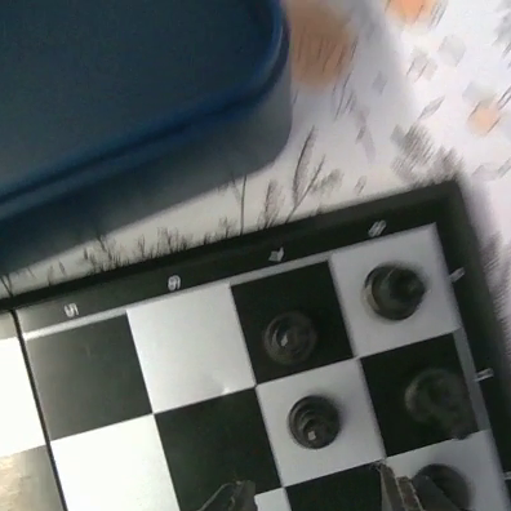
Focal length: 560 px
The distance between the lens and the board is sixteen centimetres.
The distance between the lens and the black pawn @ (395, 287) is sixteen centimetres.
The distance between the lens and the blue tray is eighteen centimetres.
